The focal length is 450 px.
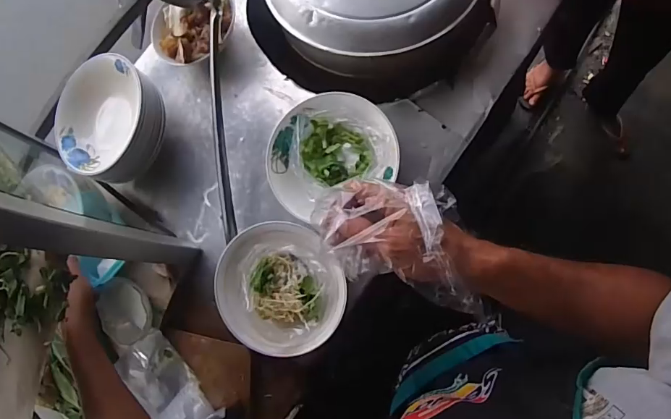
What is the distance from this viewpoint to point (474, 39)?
0.628 metres

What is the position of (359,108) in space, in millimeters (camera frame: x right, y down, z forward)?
(30, -131, 569)

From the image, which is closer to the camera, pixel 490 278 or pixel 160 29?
pixel 490 278

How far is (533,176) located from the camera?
4.819ft

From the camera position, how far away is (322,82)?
663 millimetres

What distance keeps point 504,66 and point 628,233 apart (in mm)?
1265

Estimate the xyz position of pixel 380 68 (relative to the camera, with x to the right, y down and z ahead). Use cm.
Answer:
(6.5, -21.1, 64.5)

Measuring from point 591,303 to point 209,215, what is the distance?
53.4 cm

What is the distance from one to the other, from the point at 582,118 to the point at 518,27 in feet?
3.587

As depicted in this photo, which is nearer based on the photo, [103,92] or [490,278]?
[490,278]

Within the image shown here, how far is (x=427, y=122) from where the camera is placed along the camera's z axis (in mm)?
633

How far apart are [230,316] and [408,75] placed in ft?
1.405

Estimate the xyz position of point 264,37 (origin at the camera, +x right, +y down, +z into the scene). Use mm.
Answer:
(-125, -275, 691)

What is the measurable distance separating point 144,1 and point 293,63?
28.4 centimetres

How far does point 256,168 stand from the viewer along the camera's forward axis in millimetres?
672

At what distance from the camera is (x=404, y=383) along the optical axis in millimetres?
622

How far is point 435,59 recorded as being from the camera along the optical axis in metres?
0.634

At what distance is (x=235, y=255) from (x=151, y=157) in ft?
0.688

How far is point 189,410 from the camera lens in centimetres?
58.0

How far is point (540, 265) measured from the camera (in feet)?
1.166
